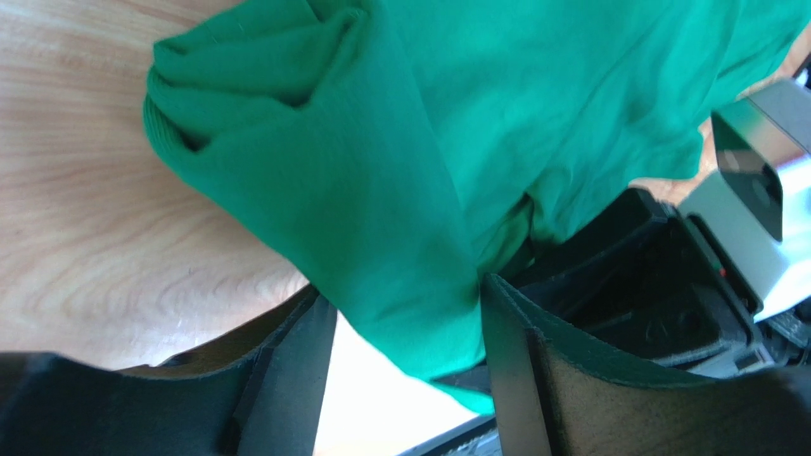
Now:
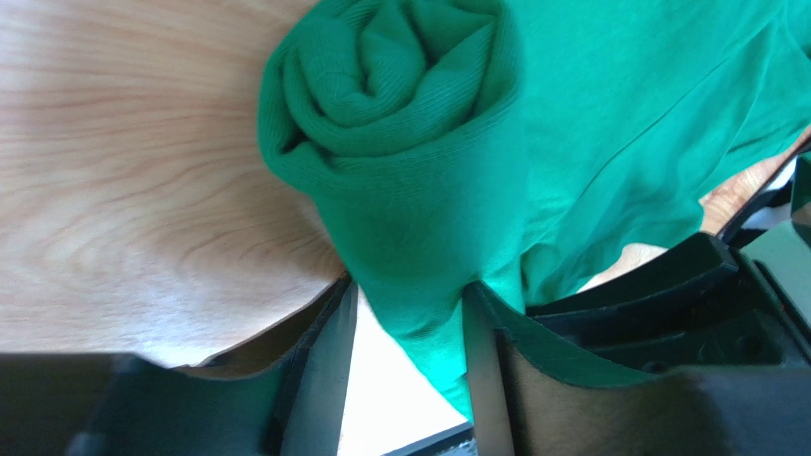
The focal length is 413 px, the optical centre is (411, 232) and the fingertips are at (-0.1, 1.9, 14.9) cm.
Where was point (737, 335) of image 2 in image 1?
[678, 312]
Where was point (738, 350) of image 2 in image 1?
[680, 328]
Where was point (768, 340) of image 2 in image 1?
[705, 315]
